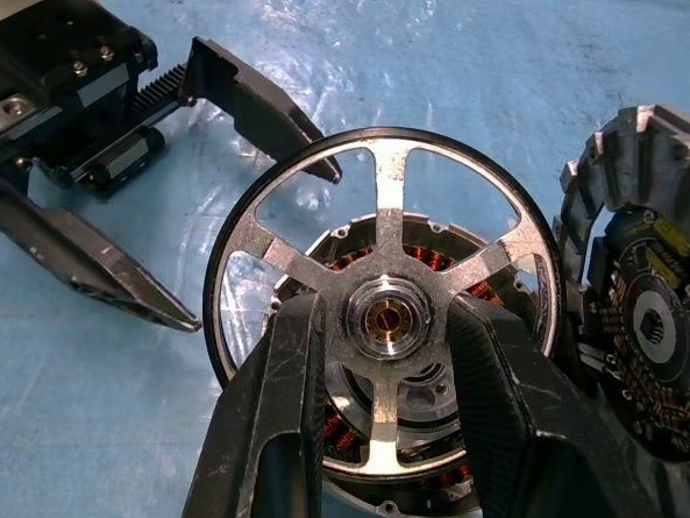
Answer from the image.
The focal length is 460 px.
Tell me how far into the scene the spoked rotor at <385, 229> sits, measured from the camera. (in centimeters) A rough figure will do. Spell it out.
Ten centimetres

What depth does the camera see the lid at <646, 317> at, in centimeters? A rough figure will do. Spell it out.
Twelve centimetres

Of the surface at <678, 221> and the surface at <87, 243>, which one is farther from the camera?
The surface at <87, 243>

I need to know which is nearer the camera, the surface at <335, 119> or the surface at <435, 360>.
The surface at <435, 360>

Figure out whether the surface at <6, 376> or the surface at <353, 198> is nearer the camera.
The surface at <6, 376>

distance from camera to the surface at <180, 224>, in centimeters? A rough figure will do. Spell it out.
Nineteen centimetres

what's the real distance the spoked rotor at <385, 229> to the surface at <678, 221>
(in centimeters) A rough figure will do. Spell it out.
Six centimetres

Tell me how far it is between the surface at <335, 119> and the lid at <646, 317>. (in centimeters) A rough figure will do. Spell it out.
Sixteen centimetres

